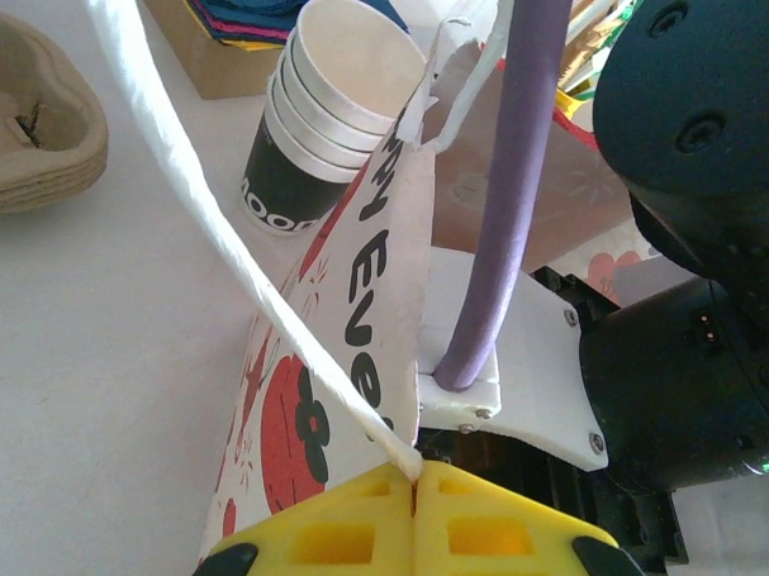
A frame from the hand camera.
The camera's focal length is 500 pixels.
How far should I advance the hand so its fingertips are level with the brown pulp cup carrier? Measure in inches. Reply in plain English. 8.9 in.
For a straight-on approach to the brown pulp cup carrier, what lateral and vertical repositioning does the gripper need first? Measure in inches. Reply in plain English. Adjust 8.0 in left and 1.8 in up.
